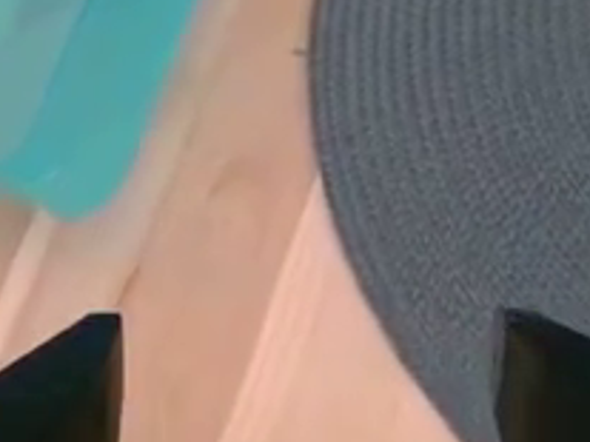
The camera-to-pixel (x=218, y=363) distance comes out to 11.3 inches.
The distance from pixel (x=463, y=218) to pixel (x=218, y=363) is 3.4 inches.
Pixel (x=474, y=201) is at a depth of 11.1 inches.
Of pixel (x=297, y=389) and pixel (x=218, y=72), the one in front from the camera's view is pixel (x=297, y=389).
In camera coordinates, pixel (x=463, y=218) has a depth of 11.1 inches.
